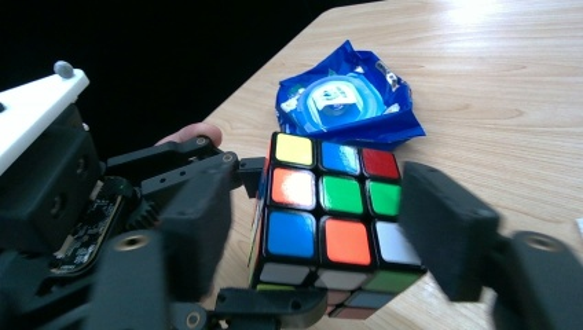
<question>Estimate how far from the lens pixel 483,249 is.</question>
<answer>6.5 centimeters</answer>
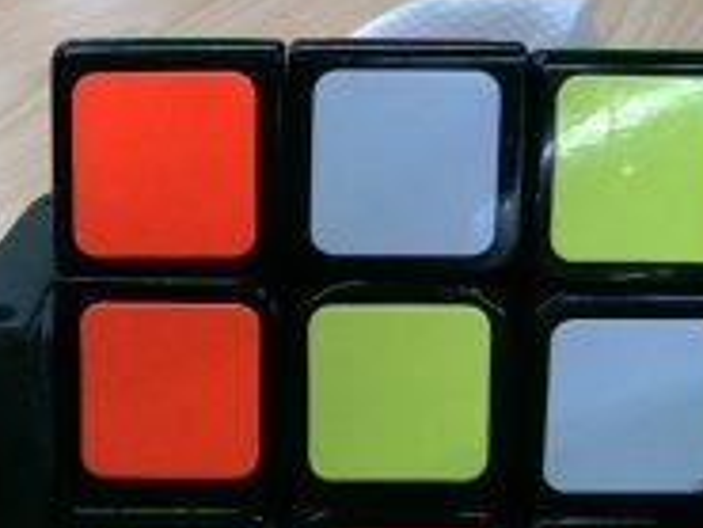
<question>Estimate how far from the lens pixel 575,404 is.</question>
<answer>7.7 centimeters</answer>
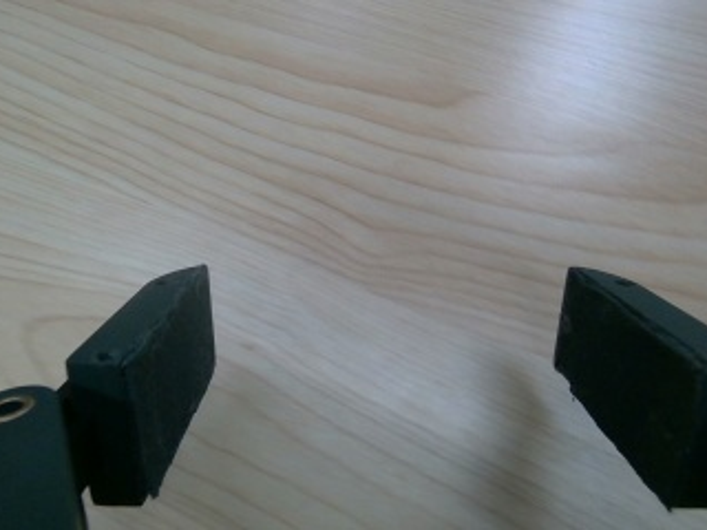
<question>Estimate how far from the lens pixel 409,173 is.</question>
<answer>14.5 centimeters</answer>
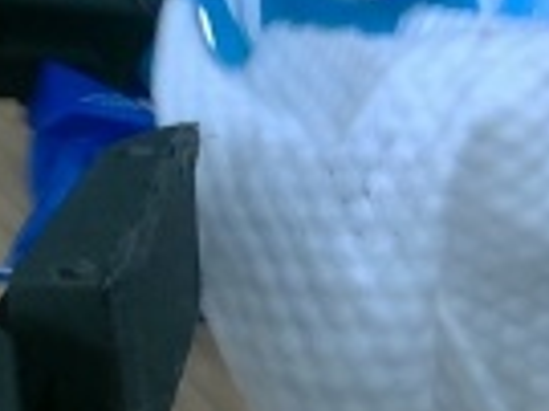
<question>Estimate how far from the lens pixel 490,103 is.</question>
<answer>11.4 centimeters</answer>
